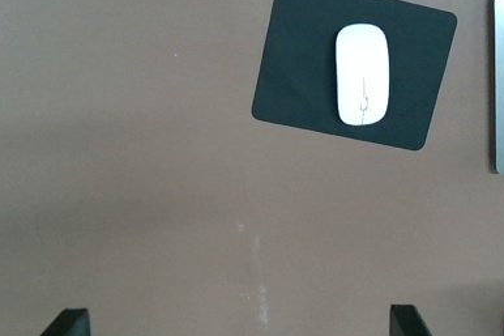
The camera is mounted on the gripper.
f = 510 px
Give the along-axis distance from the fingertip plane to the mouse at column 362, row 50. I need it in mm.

405 mm

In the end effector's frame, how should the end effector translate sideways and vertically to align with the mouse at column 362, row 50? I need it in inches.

4.2 in to the right, then 4.3 in up

